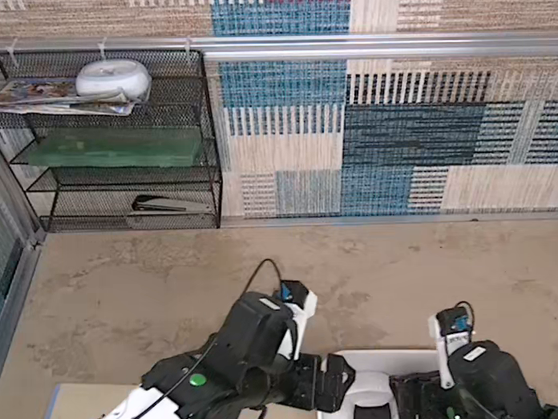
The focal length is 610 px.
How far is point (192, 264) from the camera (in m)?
1.170
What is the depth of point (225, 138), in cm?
111.8
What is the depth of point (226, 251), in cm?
120.1
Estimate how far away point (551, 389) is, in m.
0.980
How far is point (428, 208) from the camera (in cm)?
126.0
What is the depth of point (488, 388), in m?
0.610
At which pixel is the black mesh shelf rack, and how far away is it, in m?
(117, 138), 1.100 m
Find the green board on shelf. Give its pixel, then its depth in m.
(112, 148), 0.986 m
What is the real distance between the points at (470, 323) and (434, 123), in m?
0.533
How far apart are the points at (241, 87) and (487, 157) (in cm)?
48.8
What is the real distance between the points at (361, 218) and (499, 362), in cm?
69.8
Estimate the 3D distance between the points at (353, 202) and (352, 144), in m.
0.145
